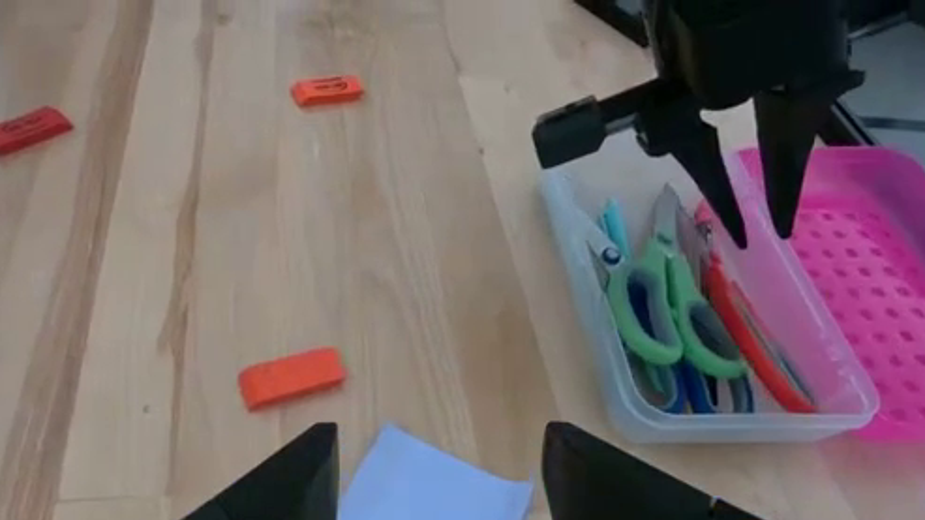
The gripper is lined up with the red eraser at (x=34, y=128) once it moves 22.3 centimeters left and 4.8 centimeters up.
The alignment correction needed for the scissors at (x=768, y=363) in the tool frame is 17.8 centimeters right and 5.7 centimeters down.
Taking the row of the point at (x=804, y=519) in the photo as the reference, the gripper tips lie above it.
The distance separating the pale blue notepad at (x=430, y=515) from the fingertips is 16.8 centimeters.
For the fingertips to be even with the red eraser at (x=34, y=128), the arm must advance 29.4 centimeters.
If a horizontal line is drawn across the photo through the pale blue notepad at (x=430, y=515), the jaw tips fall above it.
